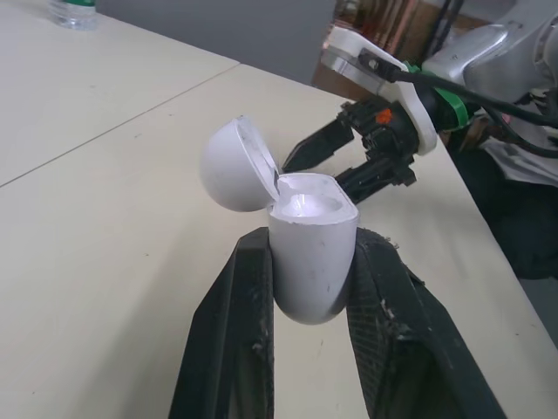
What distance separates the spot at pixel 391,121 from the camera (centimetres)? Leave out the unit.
24.9
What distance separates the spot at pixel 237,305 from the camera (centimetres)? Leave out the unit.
6.4
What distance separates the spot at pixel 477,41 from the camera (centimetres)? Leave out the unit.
25.4
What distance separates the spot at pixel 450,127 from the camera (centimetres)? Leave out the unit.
26.1
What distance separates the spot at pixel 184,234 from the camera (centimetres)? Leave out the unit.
23.3
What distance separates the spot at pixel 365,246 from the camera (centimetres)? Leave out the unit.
7.8
